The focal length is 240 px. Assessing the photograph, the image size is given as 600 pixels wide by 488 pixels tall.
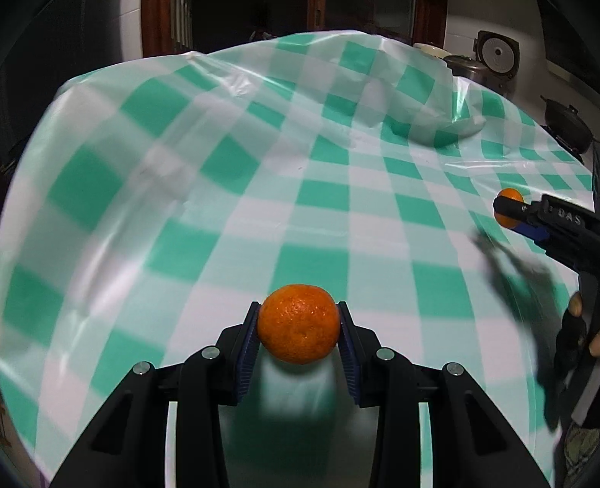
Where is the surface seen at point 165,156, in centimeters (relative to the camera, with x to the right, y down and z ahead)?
(-13.0, -8.5, 19.1)

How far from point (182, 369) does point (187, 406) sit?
0.017m

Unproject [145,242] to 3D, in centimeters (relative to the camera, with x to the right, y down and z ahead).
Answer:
(-13.8, -0.2, 18.0)

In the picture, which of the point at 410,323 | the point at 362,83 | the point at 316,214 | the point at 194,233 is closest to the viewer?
the point at 410,323

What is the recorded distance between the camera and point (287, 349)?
0.097m

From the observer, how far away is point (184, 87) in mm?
201

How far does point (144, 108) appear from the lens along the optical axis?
6.43 inches

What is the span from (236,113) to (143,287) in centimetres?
21.4

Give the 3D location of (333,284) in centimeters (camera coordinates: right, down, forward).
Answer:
(2.5, 3.0, 17.5)

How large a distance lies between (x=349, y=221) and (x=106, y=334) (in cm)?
24.0

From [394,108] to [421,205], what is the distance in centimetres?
21.5

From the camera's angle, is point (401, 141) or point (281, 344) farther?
point (401, 141)

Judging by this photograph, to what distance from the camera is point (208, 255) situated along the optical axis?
0.189m

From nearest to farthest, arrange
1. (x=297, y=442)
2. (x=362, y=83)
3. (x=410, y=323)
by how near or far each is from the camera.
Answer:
(x=297, y=442) < (x=410, y=323) < (x=362, y=83)

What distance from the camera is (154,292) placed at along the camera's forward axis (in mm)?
159

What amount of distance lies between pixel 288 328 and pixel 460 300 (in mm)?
158

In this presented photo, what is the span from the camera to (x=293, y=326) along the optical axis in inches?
3.86

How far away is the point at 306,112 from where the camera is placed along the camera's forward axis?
0.346m

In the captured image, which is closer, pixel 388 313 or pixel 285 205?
pixel 388 313

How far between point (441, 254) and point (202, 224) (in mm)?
232

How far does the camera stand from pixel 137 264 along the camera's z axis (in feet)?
0.556

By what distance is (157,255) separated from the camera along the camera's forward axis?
180 millimetres

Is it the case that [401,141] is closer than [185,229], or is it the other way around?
[185,229]
